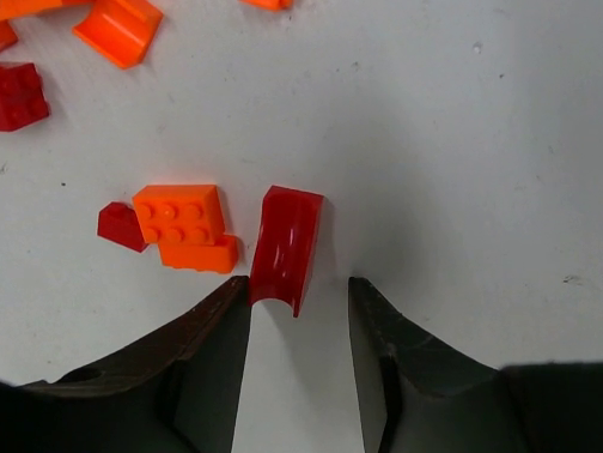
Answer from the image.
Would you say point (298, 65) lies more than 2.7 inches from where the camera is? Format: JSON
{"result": true}
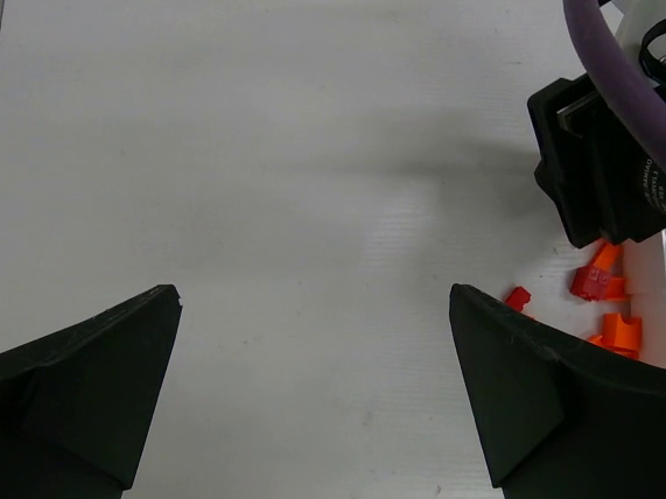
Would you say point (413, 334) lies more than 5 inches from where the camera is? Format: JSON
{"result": true}
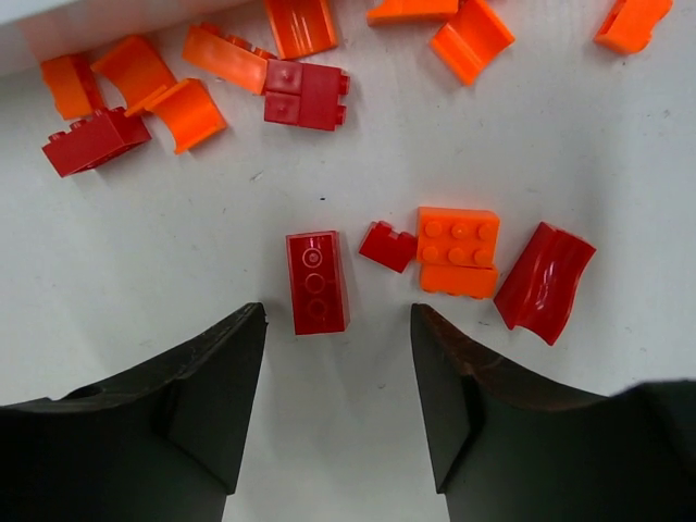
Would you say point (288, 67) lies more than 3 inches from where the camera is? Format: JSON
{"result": true}
